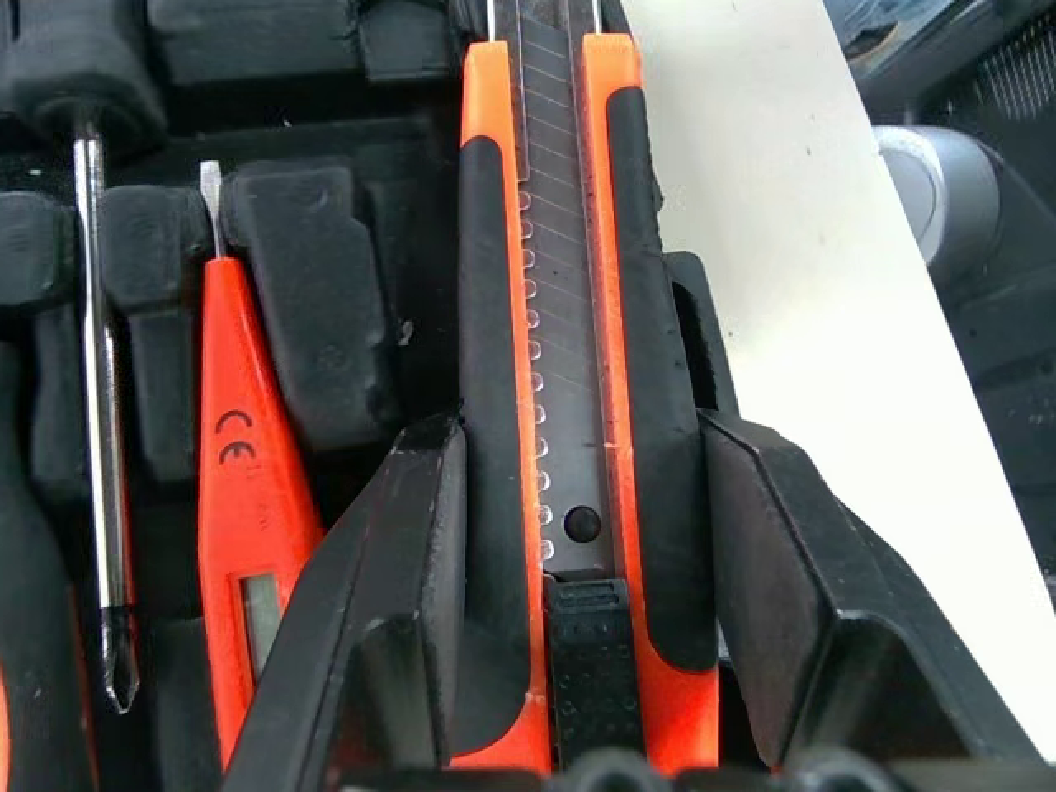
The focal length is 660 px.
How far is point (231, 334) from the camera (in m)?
0.102
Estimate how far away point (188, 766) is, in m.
0.093
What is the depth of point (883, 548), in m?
0.064
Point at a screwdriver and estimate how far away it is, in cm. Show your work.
Pixel: (258, 520)
Opposite edges: (200, 464), (301, 464)
Size in pixels = 301 - 200 = 101 px
Physical size ≈ 1.4 cm
Depth = focal length × physical size / size in pixels = 660 × 1.4 / 101 = 9.1 cm
